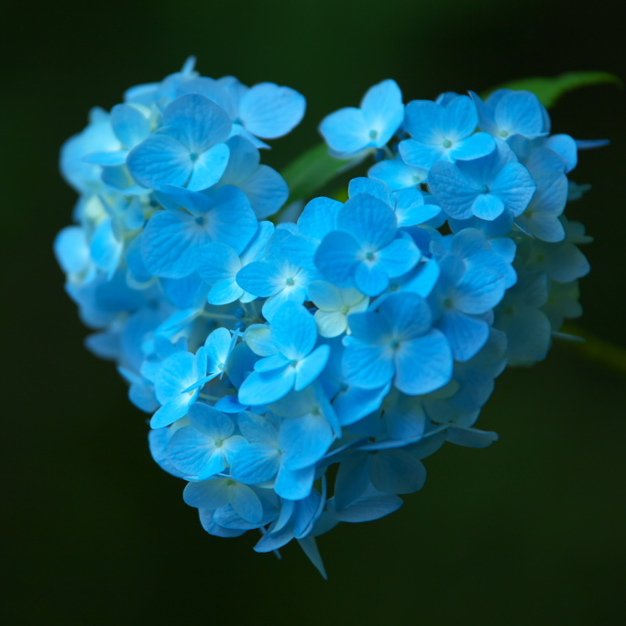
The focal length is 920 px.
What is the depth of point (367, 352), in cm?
19.3
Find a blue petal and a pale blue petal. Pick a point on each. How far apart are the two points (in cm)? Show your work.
Blue petal: pixel (270, 110), depth ≈ 23.8 cm
Pale blue petal: pixel (196, 122), depth ≈ 22.1 cm
Difference across the image ≈ 1.9 cm
Depth difference = 23.8 − 22.1 = 1.7 cm
Distance = √(difference across the image² + depth difference²) = √(1.9² + 1.7²) = 2.5 cm
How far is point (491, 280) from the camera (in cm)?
19.4
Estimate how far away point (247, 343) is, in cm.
20.7
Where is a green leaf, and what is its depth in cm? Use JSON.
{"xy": [558, 84], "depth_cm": 25.6}
